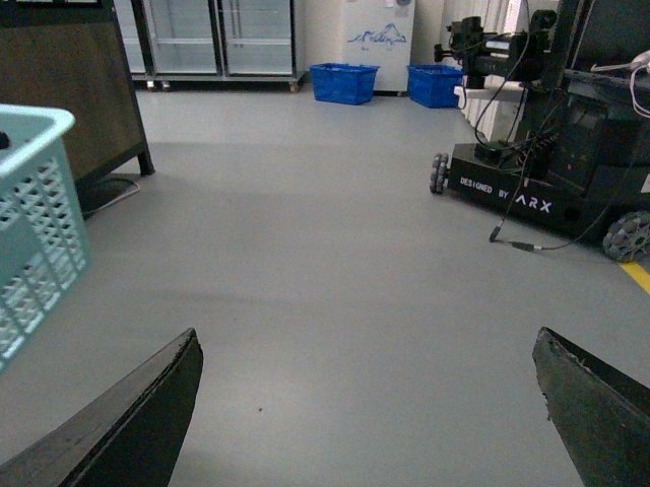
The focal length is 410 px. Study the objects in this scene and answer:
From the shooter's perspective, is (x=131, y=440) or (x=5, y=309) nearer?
(x=131, y=440)

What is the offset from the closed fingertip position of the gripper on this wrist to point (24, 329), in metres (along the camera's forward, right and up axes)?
(0.288, -0.299, -0.056)

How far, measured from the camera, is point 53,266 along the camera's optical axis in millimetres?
408

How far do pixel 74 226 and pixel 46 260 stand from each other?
6.2cm

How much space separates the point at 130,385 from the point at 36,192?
383mm

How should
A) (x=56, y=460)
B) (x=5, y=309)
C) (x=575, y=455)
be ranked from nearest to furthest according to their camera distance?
(x=56, y=460) < (x=575, y=455) < (x=5, y=309)

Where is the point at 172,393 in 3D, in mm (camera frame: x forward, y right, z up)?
(84, -32, -30)

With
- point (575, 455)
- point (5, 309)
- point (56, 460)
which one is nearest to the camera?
point (56, 460)

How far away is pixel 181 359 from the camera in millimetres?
88

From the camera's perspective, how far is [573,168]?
103.8 cm

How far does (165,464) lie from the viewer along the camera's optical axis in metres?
0.08

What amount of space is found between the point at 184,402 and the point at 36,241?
1.242 ft

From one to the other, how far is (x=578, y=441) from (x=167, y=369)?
3.43 inches

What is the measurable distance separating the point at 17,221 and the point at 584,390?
16.84 inches

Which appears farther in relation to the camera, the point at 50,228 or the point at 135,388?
the point at 50,228

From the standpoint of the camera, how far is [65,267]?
43.3cm

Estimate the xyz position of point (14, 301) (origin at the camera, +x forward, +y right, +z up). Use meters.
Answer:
(0.369, -0.287, -0.049)

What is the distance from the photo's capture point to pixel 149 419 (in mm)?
77

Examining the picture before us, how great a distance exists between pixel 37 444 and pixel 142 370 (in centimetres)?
2.1

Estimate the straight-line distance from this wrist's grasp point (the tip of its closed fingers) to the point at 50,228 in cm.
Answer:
41.0

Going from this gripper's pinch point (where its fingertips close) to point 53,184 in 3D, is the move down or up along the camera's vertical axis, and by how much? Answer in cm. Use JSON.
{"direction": "up", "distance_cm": 8.5}

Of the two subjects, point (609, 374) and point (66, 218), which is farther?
point (66, 218)

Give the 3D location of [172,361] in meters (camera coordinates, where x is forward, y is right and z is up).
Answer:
(0.085, -0.032, -0.024)

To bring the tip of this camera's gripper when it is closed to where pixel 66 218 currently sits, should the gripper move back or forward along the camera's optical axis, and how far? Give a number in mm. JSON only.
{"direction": "forward", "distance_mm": 320}

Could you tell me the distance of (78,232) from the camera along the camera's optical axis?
1.508ft

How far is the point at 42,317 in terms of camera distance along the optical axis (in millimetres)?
405

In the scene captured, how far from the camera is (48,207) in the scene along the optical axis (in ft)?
1.27
